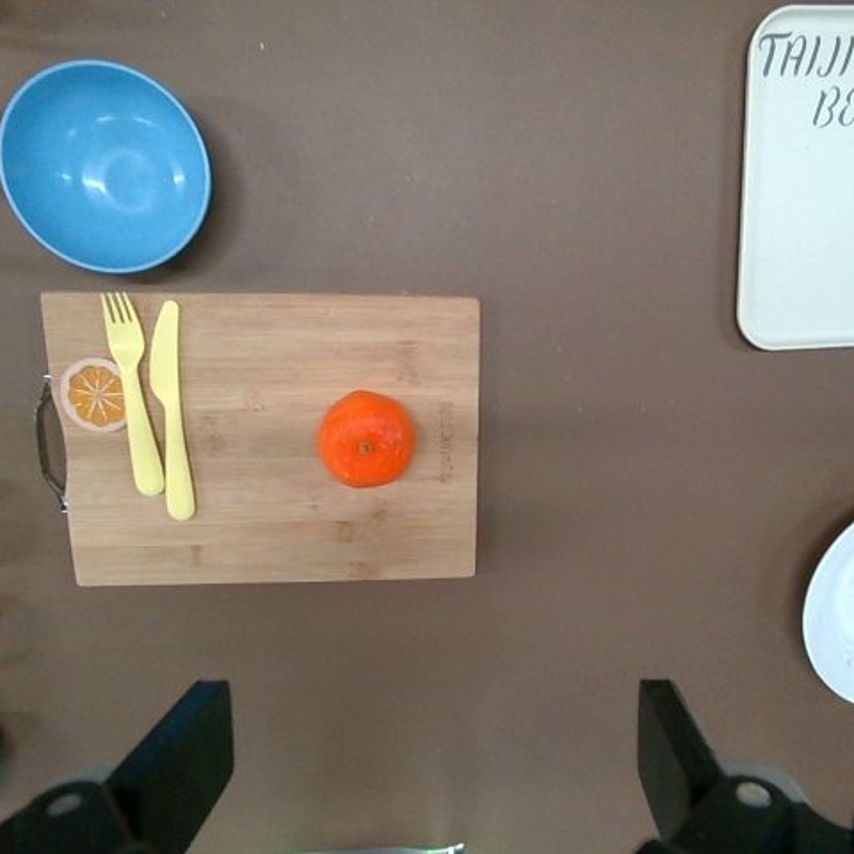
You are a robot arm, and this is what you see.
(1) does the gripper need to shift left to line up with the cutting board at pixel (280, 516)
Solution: Yes
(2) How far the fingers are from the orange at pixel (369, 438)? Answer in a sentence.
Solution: The orange at pixel (369, 438) sits 35.0 cm from the gripper's fingertips.
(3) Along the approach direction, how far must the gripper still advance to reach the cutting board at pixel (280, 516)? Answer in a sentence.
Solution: Counting only the direction the gripper points, the cutting board at pixel (280, 516) is ahead of the jaw tips by 40.1 cm.
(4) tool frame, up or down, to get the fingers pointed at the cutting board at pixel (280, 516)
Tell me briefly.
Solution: It's down in the gripper's frame.
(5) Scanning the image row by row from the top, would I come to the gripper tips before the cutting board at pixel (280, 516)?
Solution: No.
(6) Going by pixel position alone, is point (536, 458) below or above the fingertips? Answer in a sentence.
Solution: Point (536, 458) appears above the fingertips in the picture.
